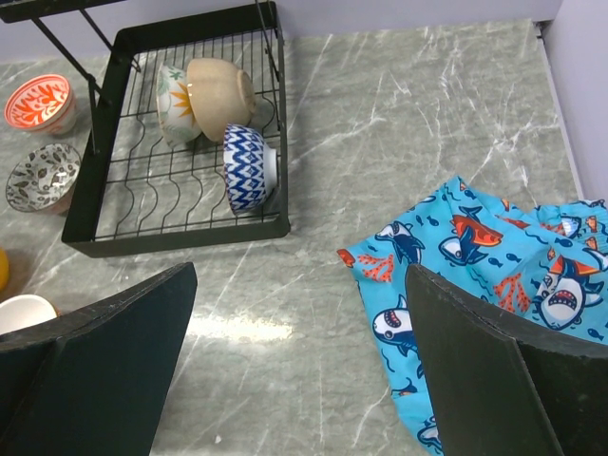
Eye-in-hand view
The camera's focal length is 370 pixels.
(1) Camera-to-pixel x=386, y=243 range?
A: 31.4 inches B: 17.3 inches
Solution: B
(2) I'd like to know the distance between pixel x=386, y=243 and pixel x=48, y=280.
A: 3.7 inches B: 6.4 inches C: 18.7 inches D: 10.9 inches
Solution: C
(3) Could you figure out which of pixel x=240, y=117 and pixel x=583, y=314 is farther away?
A: pixel x=583, y=314 B: pixel x=240, y=117
Solution: B
(4) Depth estimate for pixel x=389, y=329, please.
A: 15.9 inches B: 7.3 inches
Solution: A
